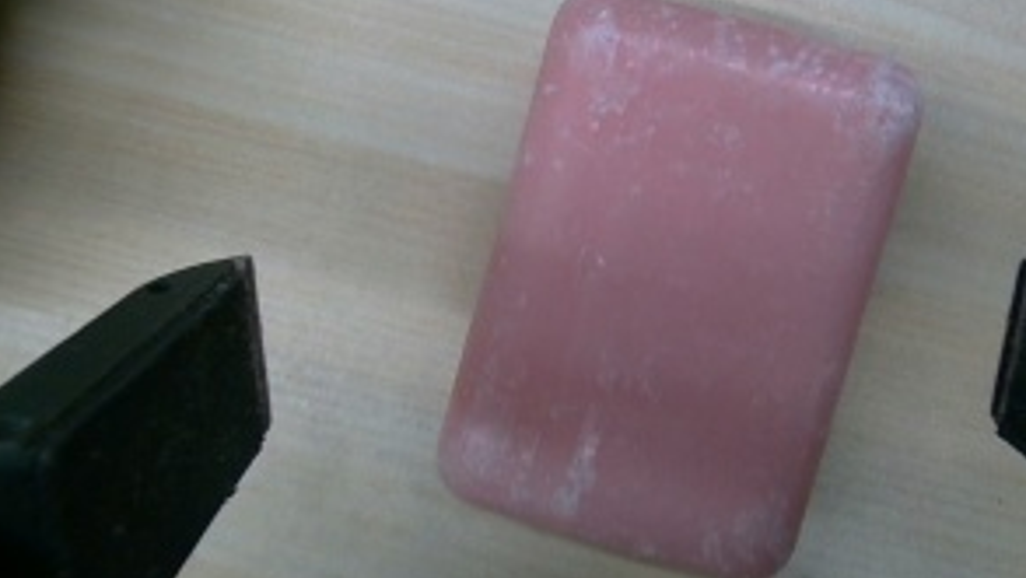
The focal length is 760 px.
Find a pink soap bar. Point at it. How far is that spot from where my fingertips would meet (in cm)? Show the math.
Where the fingertips would meet: at (622, 278), depth ≈ 11.2 cm
Pink soap bar: at (719, 131), depth ≈ 10.2 cm
Ahead = object depth - fingertip depth = 10.2 - 11.2 = -1.0 cm
Right of the fingertips ≈ 1.2 cm
Down from the fingertips ≈ -2.0 cm
Straight-line distance = sqrt(ahead^2 + right^2 + down^2) = sqrt((-1.0)^2 + 1.2^2 + (-2.0)^2) = 2.5 cm
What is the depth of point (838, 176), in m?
0.101
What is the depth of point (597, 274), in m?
0.104
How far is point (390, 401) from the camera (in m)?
0.136
